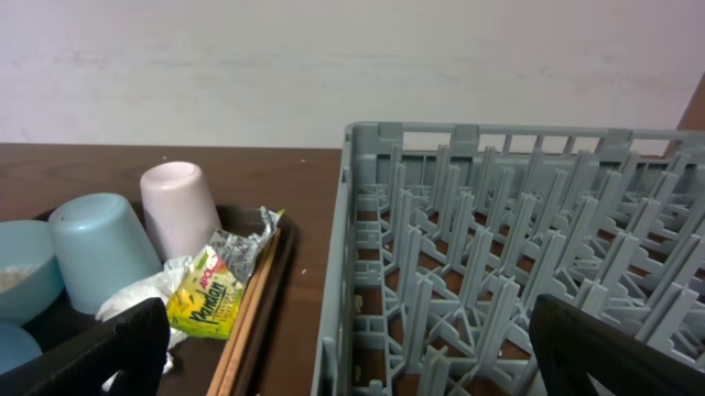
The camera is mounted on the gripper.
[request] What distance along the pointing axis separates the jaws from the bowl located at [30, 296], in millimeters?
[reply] 145 millimeters
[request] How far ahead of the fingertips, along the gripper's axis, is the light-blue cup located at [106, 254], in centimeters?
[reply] 16.4 centimeters
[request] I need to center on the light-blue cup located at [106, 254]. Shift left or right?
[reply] left
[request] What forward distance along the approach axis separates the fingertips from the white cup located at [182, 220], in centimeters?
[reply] 22.3 centimeters
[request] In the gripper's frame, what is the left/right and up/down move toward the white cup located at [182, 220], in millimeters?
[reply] left by 159 millimeters, down by 89 millimeters
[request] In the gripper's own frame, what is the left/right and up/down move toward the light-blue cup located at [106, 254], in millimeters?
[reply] left by 194 millimeters, down by 88 millimeters
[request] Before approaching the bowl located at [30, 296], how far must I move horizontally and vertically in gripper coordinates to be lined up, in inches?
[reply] left by 9.8 inches, down by 4.5 inches
